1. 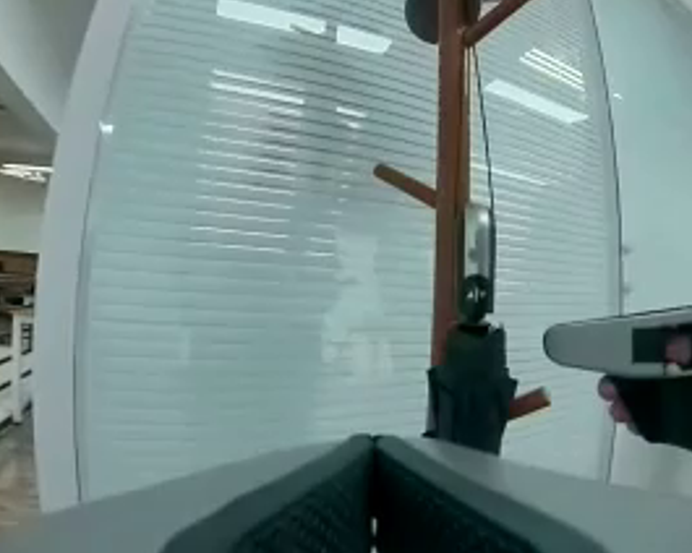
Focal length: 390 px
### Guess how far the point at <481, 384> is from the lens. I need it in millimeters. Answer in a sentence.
Looking through the camera, the point at <481, 384> is about 282 millimeters away.

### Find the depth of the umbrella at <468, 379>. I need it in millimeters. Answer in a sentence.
The image puts the umbrella at <468, 379> at a depth of 284 millimeters.

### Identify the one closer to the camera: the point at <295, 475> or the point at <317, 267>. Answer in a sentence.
The point at <295, 475> and the point at <317, 267> differ in depth, and the closer of them is the point at <295, 475>.

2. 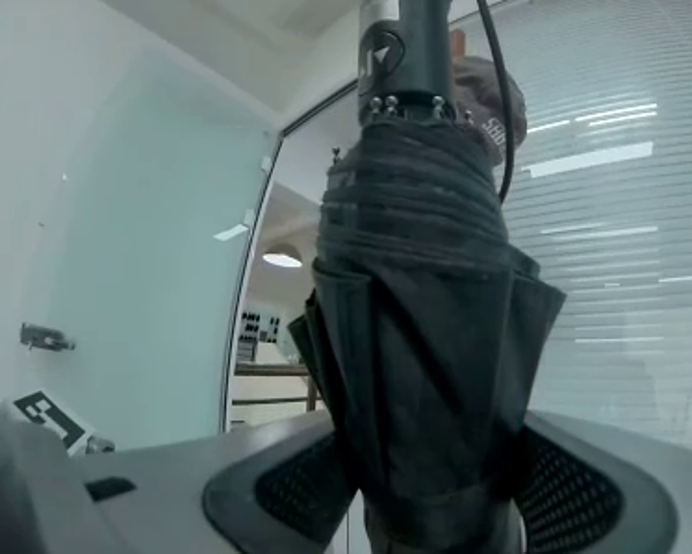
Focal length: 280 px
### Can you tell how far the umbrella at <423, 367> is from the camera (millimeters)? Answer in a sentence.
The umbrella at <423, 367> sits 69 millimeters from the camera.

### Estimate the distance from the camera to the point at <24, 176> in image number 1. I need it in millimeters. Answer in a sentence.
The distance from the camera to the point at <24, 176> in image number 1 is 2652 millimeters.

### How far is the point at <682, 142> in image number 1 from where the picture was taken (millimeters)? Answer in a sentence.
The point at <682, 142> in image number 1 appears at a camera distance of 997 millimeters.

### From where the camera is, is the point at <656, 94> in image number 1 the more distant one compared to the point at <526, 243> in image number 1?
Yes.

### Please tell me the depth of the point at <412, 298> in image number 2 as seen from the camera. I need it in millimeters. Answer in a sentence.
The estimated depth of the point at <412, 298> in image number 2 from the camera is 66 millimeters.

